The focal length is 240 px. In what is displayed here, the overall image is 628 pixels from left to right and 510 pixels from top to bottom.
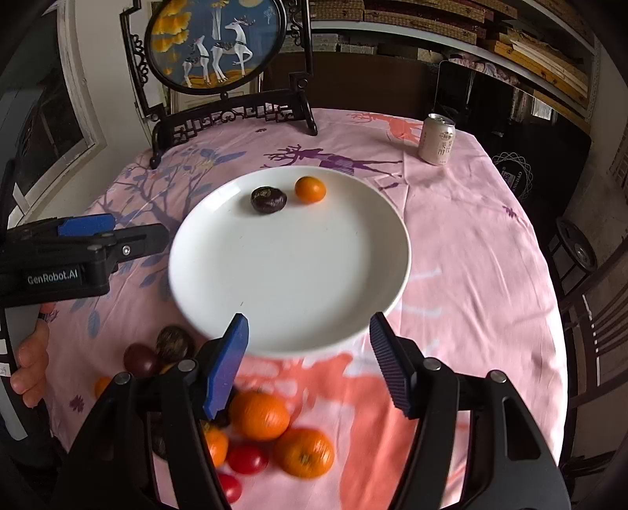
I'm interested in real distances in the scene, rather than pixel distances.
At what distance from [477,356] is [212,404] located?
0.767 feet

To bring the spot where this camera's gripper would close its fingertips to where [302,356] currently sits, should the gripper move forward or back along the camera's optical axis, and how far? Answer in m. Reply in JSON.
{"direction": "forward", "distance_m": 0.038}

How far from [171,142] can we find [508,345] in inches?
28.90

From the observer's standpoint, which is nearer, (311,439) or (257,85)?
(311,439)

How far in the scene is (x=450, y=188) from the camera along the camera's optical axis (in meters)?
0.33

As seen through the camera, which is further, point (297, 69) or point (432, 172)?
point (297, 69)

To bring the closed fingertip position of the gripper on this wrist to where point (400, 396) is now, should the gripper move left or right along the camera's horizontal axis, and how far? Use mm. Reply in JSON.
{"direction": "right", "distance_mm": 31}

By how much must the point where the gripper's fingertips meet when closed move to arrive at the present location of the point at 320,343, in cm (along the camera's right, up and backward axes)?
(0.6, -3.2, -5.1)

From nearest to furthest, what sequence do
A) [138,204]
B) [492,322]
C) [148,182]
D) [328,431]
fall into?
[328,431] < [492,322] < [138,204] < [148,182]

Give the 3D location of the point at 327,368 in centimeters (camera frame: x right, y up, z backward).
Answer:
(1.5, -9.7, -19.3)

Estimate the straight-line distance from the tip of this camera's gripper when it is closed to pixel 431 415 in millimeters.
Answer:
86

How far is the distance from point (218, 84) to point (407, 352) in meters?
0.57

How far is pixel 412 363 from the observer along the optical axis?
0.08 metres

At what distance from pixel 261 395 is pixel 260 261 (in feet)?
0.48

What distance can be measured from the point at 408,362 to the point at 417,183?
1.089 ft

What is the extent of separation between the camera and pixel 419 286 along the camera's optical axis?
0.773 feet

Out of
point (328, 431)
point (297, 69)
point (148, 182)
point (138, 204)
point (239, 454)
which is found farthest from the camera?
point (297, 69)

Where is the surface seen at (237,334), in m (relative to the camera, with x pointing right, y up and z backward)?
(-0.033, -0.035, -0.102)

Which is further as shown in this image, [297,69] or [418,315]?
[297,69]

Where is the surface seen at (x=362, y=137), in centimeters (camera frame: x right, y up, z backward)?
(10.8, 25.1, -45.8)

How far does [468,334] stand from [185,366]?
9.52 inches

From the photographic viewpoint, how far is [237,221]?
0.30 meters

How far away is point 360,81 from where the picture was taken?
88.3cm

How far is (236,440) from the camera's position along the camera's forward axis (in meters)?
0.15

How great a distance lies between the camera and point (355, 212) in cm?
29.3

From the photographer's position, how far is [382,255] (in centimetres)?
24.6

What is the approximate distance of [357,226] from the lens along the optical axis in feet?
0.93
